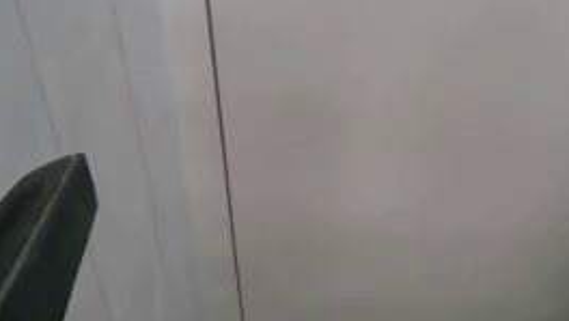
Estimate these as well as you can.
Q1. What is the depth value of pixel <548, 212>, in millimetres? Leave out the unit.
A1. 605

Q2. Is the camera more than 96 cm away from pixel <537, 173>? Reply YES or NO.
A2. NO.

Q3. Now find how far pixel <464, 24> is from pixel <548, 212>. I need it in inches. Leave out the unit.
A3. 8.0

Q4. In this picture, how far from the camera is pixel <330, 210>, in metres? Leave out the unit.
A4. 0.615

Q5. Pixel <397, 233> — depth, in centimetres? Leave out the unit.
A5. 62.8

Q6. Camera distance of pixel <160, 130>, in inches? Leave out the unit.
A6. 19.4

